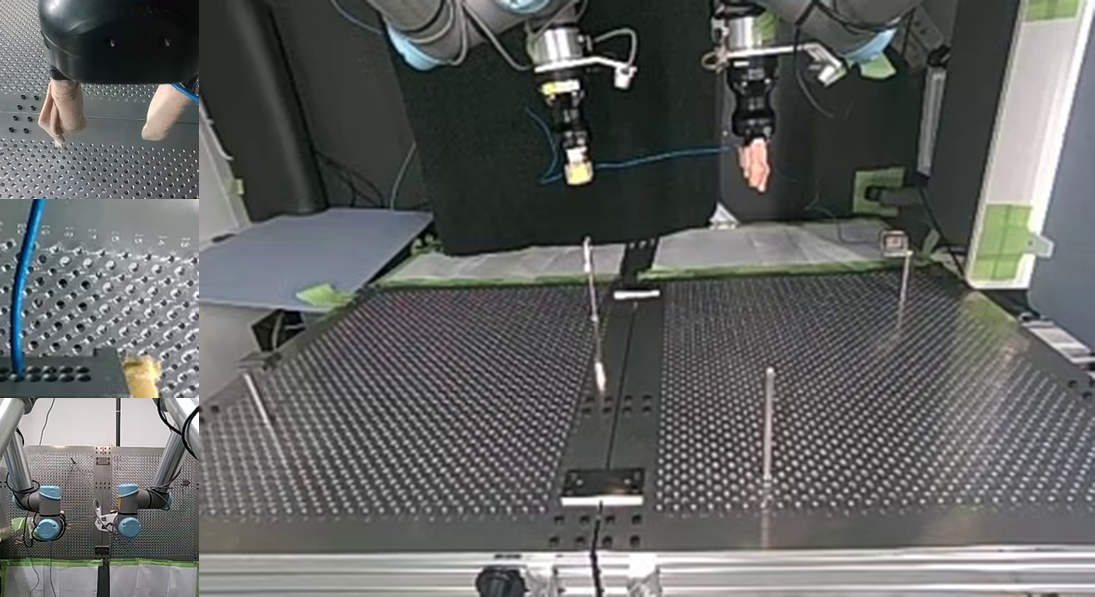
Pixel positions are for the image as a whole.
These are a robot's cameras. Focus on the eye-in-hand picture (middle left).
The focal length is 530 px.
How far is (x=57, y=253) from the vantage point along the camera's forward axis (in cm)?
45.6

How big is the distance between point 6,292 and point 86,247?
0.079 metres

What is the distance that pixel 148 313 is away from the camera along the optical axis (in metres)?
0.487

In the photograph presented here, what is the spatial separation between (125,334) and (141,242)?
8.5 centimetres

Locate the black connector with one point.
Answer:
[32,389]

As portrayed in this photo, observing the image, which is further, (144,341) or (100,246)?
(144,341)

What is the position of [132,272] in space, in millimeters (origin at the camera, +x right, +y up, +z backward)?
(28, 22, -470)

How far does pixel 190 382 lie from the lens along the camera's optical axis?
20.16 inches

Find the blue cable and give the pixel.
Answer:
(41, 210)

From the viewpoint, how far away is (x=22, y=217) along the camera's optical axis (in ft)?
1.452

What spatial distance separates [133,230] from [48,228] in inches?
2.84

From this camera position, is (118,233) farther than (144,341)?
No

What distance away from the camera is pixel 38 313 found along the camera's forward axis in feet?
1.544

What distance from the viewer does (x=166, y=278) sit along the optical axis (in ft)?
1.562

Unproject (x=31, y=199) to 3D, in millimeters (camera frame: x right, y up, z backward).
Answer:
(-56, 82, -439)

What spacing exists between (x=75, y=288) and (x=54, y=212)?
0.070m

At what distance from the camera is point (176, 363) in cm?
50.3

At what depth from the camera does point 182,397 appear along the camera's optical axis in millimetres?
517
